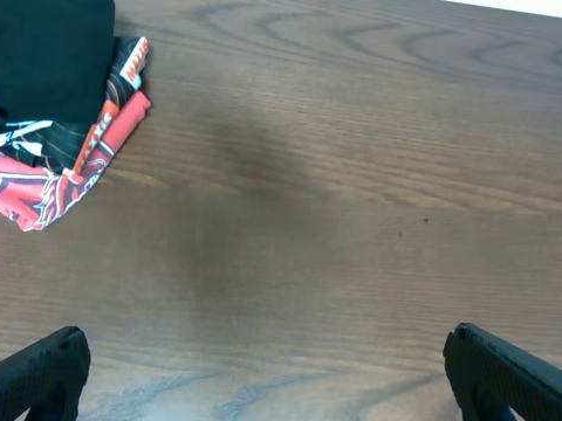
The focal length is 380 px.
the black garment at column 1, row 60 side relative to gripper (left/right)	left
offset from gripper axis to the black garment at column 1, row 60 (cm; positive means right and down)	(-22.4, -4.7)
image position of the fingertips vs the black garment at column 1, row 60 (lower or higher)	lower
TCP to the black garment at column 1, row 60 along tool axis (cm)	26.7
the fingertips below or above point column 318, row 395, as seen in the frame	above
